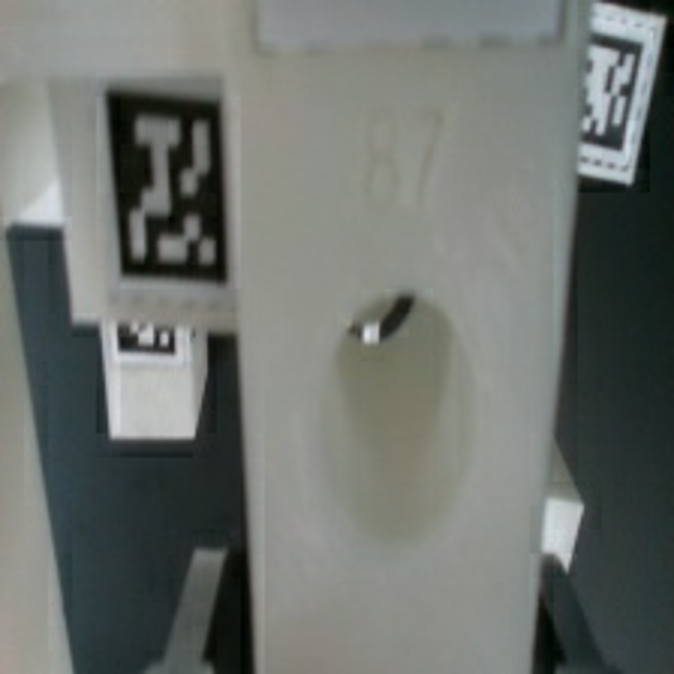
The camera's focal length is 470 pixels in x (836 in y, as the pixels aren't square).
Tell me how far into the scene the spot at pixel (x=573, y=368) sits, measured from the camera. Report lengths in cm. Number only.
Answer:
21.3
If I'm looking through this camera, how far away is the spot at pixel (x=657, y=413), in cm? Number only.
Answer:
21.9
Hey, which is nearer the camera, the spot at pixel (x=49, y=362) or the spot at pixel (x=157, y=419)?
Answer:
spot at pixel (x=157, y=419)
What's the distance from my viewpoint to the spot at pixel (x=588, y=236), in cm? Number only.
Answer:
19.9
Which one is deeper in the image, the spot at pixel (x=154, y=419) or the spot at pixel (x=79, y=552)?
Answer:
spot at pixel (x=79, y=552)
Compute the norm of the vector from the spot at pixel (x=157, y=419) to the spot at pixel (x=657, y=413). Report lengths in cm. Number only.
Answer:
21.7
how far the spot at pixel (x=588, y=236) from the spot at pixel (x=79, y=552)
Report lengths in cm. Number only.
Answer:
24.5
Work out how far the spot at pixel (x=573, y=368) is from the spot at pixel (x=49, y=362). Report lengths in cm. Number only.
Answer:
23.0
